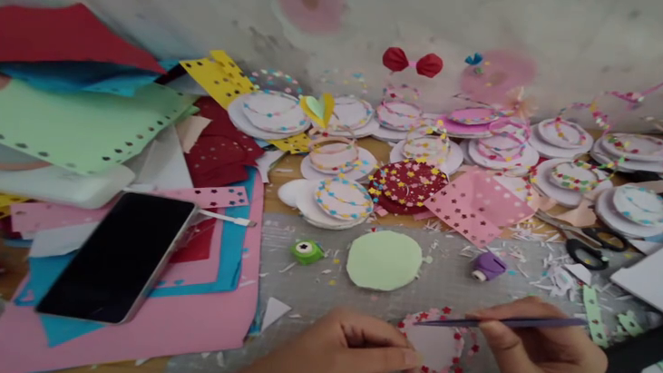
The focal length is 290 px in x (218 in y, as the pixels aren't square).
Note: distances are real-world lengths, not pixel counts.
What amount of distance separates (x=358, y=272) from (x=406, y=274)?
48 mm

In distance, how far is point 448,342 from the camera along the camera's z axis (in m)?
0.211

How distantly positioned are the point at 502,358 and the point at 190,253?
1.061ft

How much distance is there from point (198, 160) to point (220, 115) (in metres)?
0.091

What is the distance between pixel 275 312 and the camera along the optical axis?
0.268 meters

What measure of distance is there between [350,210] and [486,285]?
179mm

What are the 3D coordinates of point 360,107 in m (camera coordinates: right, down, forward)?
(0.046, -0.143, 0.444)

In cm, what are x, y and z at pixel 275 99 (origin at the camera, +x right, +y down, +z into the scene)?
(-6.5, -14.3, 43.9)

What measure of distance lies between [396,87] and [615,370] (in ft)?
1.573

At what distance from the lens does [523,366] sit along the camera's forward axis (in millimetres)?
126

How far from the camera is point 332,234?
33.1 centimetres

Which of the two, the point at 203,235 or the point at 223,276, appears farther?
the point at 203,235

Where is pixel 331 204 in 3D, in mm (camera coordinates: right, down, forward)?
(1, 27, 318)

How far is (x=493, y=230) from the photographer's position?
0.282 m

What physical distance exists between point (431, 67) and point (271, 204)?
290 mm

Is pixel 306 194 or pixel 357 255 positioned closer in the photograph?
pixel 357 255

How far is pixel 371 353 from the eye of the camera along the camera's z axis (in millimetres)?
154

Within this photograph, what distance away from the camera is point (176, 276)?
0.319m

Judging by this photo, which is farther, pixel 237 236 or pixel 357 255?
pixel 237 236

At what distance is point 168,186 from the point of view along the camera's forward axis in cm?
38.2

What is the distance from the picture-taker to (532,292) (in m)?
0.234
